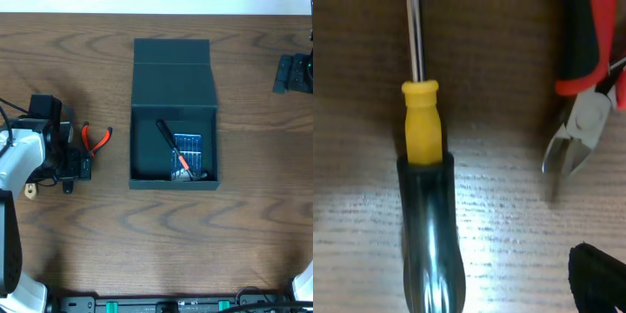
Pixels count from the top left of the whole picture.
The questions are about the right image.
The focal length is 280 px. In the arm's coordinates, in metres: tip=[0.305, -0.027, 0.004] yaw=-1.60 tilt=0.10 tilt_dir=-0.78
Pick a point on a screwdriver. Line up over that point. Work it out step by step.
Screwdriver: at (423, 131)
Spot straight below the gripper: (429, 256)
Offset right in the image: about -0.002 m
Offset up in the image: about 0.042 m
Image right, in the arm's axes = (cos(yaw), sin(yaw)) = (cos(-1.60), sin(-1.60)) = (-0.029, -1.000)
Image up, in the arm's axes = (-sin(yaw), cos(yaw)) = (1.000, -0.029)
Move = offset right * image right + offset up * image up = -0.002 * (-0.029, -1.000) + 0.042 * (1.000, -0.029) = (0.042, 0.001) m
New position = tip + move = (0.305, -0.027) + (0.042, 0.001) = (0.347, -0.026) m
Length of the move = sqrt(0.042^2 + 0.001^2) = 0.042 m
Lined up before moving (within 0.02 m)? 0.042 >= 0.02, so no
